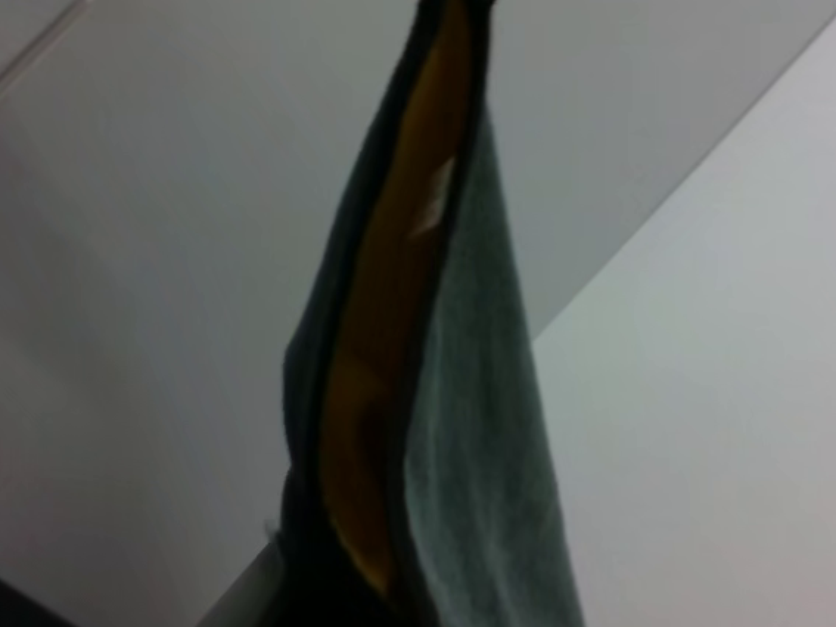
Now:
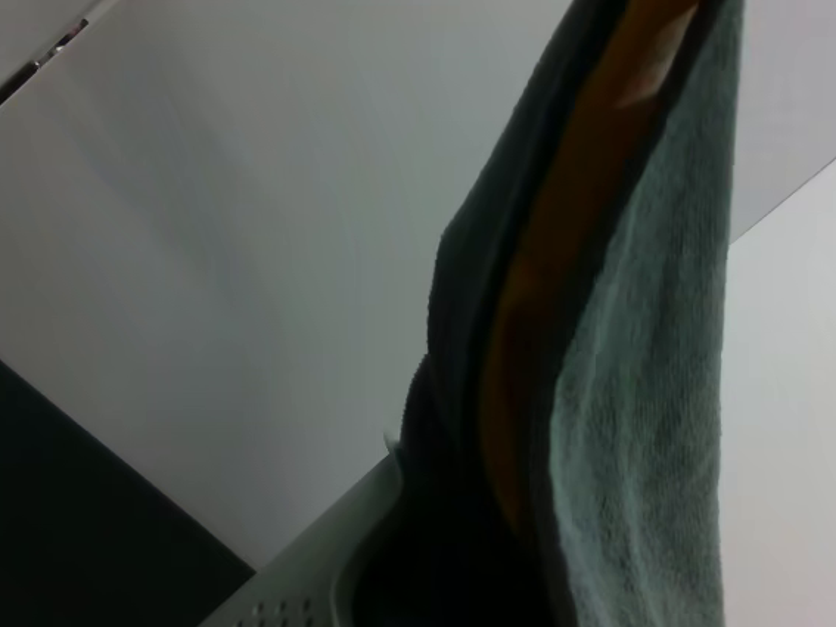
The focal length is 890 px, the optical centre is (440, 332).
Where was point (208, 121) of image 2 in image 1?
[62, 241]
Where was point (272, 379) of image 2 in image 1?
[149, 483]
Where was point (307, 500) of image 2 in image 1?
[196, 599]
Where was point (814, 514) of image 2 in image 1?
[663, 541]
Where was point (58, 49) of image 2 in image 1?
out of view
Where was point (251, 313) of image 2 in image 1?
[122, 420]
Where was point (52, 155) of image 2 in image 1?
out of view
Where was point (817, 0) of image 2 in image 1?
[611, 88]
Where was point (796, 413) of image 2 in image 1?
[638, 452]
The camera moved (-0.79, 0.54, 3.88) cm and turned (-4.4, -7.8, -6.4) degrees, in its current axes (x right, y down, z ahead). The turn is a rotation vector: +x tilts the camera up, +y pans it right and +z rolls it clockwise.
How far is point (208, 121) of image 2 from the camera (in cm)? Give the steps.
Match in image 1: (62, 241)
Lens distortion: small
Corrected for the turn = (62, 241) rotated by (4.4, 7.8, 6.4) degrees = (210, 143)
Disparity in y = 143 - 121 = 22 px
Pixels from centre = 143 - 332 = -189 px
Depth = (focal length * move down - pixels from centre * move ahead) / disparity = (890 * 0.54 - (-189) * 3.88) / 22 = (480.6 - (-733.32)) / 22 = 1213.92 / 22 = 55.2 cm
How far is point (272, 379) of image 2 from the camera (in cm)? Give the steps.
Match in image 1: (149, 483)
Lens distortion: small
Corrected for the turn = (149, 483) rotated by (4.4, 7.8, 6.4) degrees = (269, 384)
Disparity in y = 384 - 379 = 5 px, too small to triangulate
Depth ≈ 60.4 cm
